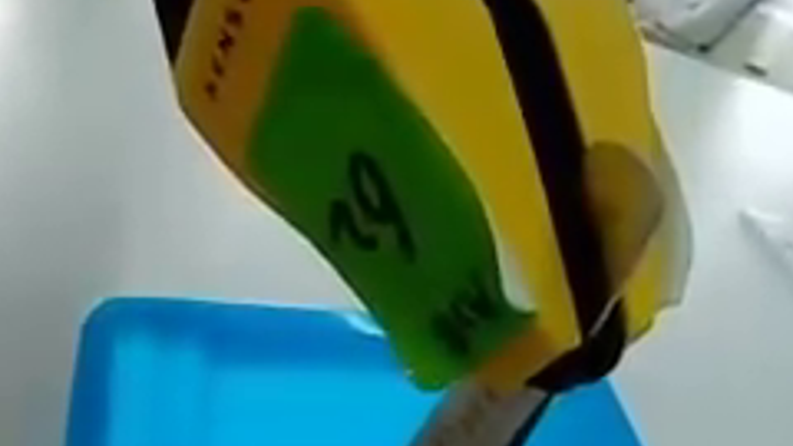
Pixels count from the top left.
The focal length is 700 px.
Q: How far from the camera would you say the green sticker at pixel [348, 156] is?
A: Close to 0.055 metres.
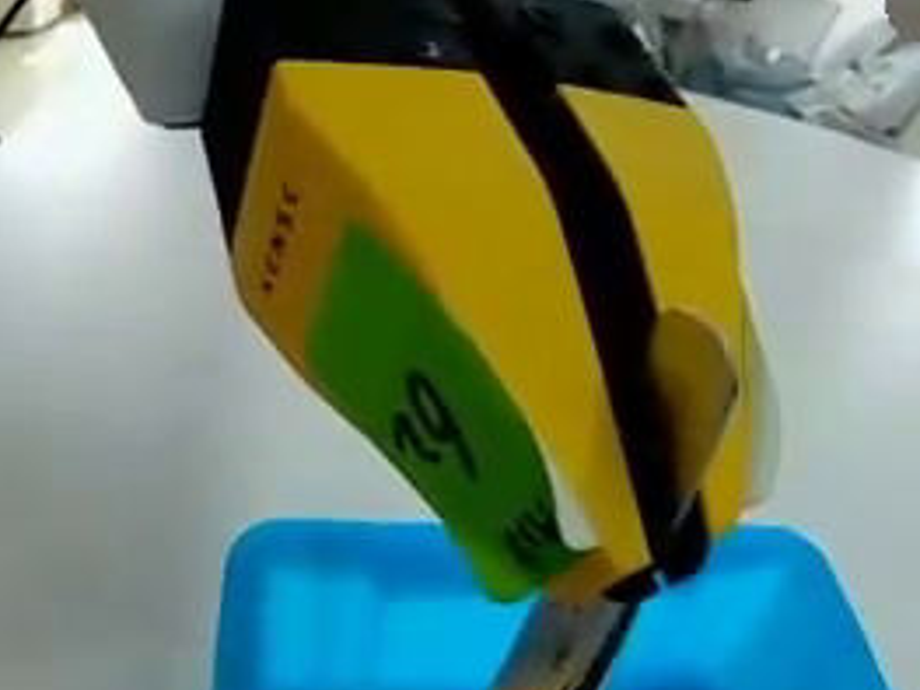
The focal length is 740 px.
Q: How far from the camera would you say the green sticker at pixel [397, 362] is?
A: Close to 0.059 metres.
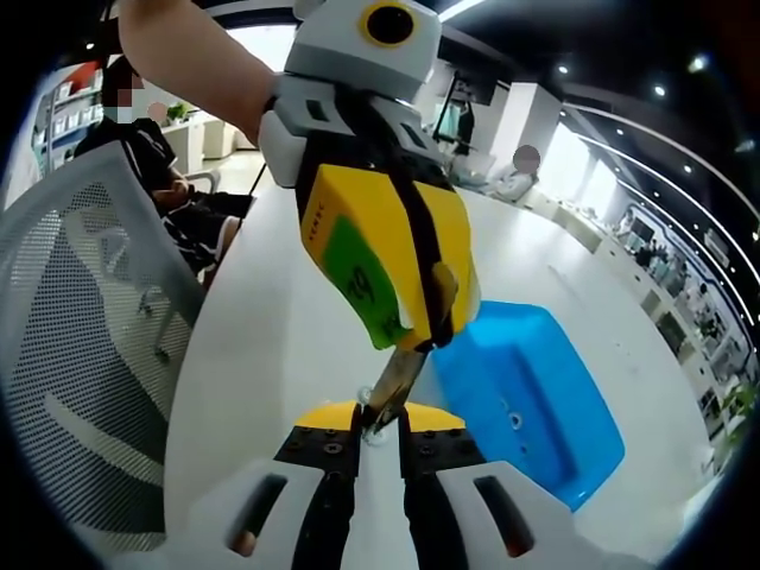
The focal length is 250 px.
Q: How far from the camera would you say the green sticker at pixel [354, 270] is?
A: Close to 0.059 metres.
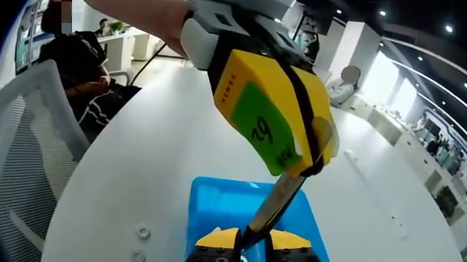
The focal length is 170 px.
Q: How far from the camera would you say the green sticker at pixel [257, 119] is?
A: Close to 0.056 metres.
